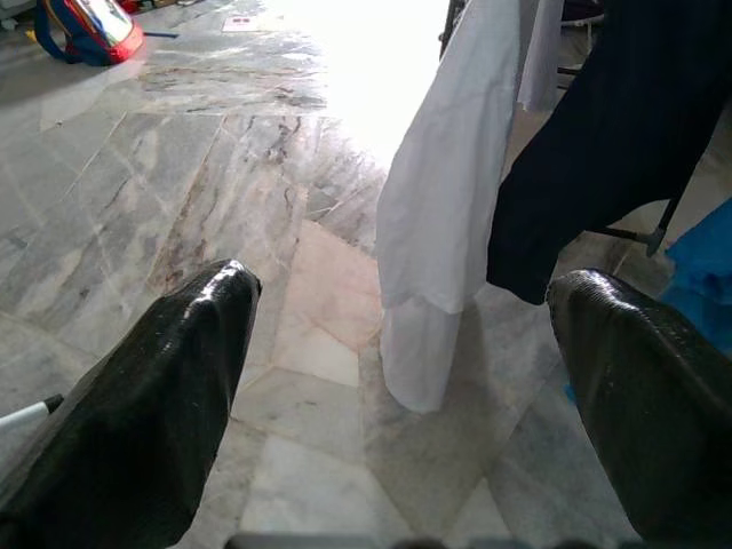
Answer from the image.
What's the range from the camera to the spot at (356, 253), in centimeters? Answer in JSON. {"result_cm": 109.8}
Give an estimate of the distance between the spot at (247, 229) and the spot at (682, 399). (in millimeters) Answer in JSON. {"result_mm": 1130}
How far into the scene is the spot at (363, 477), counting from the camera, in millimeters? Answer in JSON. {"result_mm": 780}
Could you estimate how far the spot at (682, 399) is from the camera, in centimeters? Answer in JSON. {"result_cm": 6.3}
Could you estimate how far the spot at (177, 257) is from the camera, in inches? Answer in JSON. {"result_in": 42.3}
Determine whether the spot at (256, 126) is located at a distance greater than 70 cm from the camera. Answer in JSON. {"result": true}
